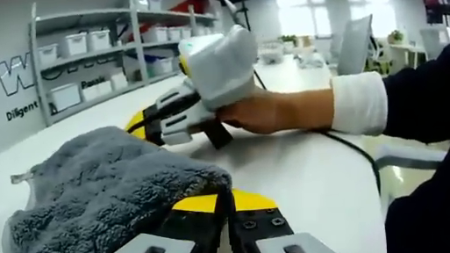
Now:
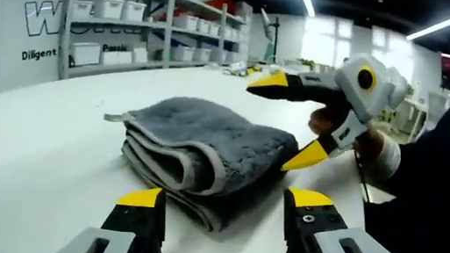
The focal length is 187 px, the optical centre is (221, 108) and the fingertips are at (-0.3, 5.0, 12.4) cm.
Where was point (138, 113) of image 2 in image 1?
[38, 168]
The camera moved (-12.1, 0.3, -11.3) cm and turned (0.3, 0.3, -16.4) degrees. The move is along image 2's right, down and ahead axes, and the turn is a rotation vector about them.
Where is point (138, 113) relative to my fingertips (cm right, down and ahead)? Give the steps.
In image 1: (38, 168)
Lens distortion: too large to triangulate
Estimated depth ≈ 23.3 cm
Right of the camera ≈ -11.3 cm
Down from the camera ≈ 0.7 cm
From the fingertips = (right, down, depth) - fingertips = (-11.3, 0.7, 23.3) - (-0.3, 5.0, 12.4) = (-11.0, -4.3, 10.9) cm
Between the fingers? no
